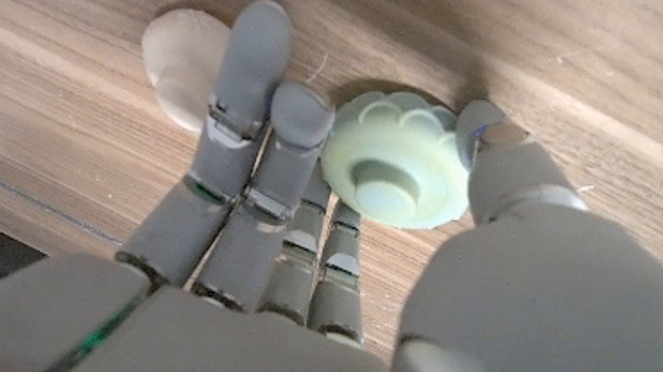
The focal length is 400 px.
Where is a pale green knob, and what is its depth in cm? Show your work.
Position in the image: (389, 158)
Opposite edges: (394, 93), (394, 226)
Apparent span = 226 - 93 = 133 px
Real span ≈ 4.5 cm
Depth = focal length * real span / apparent span = 400 * 4.5 / 133 = 13.5 cm
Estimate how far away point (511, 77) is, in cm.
12.7
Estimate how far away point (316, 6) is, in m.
0.13
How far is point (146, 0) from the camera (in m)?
0.16
